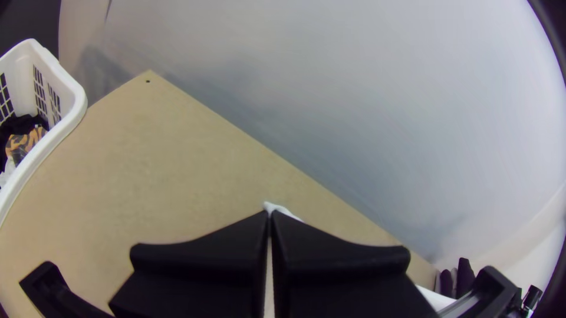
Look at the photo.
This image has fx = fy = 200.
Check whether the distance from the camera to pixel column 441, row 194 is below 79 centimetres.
Yes.
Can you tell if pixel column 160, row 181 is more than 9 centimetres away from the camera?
Yes.
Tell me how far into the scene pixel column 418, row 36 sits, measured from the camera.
Roughly 22.9 centimetres.
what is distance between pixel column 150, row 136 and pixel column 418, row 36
Around 44.9 centimetres, point to point.
